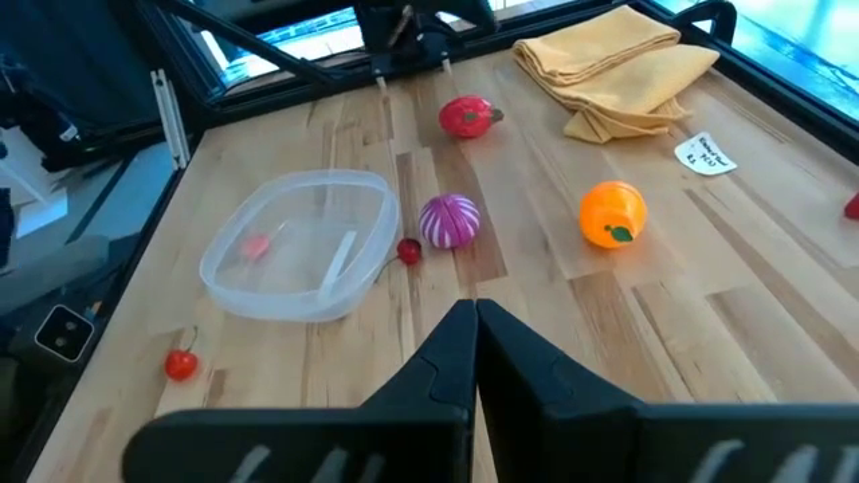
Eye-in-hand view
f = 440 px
Which way must the orange fruit seen at (612, 212) move to reach the magenta striped fruit seen at (448, 220), left or right?
Answer:
Left.
Relative to the orange fruit seen at (612, 212), is the red fruit seen at (470, 114) on the left or the right in the image?
Answer:
Left.
Is the orange fruit seen at (612, 212) farther from or closer to the camera than the red fruit seen at (470, 114)? State which.
Answer:
Closer.
How should the gripper move laterally to back off from the small label card: to the right or to the left?
Answer:
Left.
Up or down in the image: which way must the orange fruit seen at (612, 212) move to reach the red fruit seen at (470, 114)?
Answer:
Up.
fingertips past the small label card after moving the gripper 30 inches forward? Answer yes or no.
Answer:
Yes.
